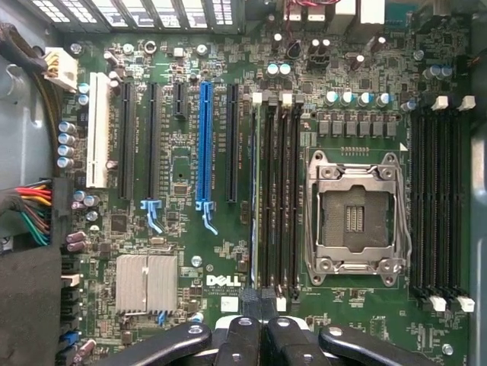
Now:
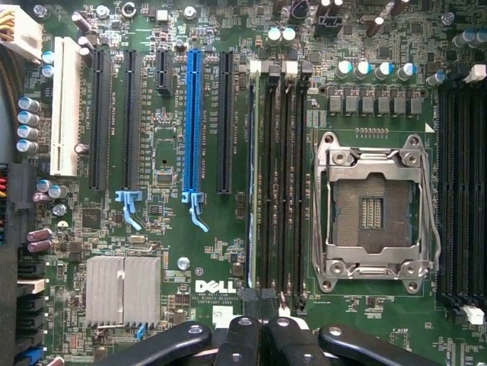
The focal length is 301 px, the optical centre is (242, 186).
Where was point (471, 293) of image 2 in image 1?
[437, 286]
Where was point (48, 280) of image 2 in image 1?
[82, 275]
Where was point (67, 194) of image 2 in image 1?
[98, 203]
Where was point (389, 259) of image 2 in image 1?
[369, 257]
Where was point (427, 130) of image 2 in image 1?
[401, 148]
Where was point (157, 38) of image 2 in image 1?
[174, 71]
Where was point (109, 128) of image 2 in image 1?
[133, 147]
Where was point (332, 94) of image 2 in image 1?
[321, 118]
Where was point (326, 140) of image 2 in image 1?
[317, 157]
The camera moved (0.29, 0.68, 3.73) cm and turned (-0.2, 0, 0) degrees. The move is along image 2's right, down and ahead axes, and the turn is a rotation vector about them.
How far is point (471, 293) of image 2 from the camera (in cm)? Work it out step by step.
Same point in image 1: (437, 286)
Lens distortion: small
Corrected for the turn = (437, 286) rotated by (0.2, 0, 0) degrees = (437, 285)
Disparity in x = 437 − 471 = -34 px
Pixels from centre = 437 − 242 = 195 px
Depth = (focal length × move right − pixels from centre × move ahead) ÷ disparity = (301 × 0.29 − 195 × 3.73) ÷ (-34) = (87.29 − 727.35) ÷ (-34) = -640.06 ÷ (-34) = 18.8 cm
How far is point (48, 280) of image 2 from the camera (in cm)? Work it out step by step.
Same point in image 1: (82, 275)
Lens distortion: small
Corrected for the turn = (82, 275) rotated by (0.2, 0, 0) degrees = (82, 274)
Disparity in x = 82 − 48 = 34 px
Pixels from centre = 82 − 242 = -160 px
Depth = (focal length × move right − pixels from centre × move ahead) ÷ disparity = (301 × 0.29 − (-160) × 3.73) ÷ 34 = (87.29 − (-596.8)) ÷ 34 = 684.09 ÷ 34 = 20.1 cm
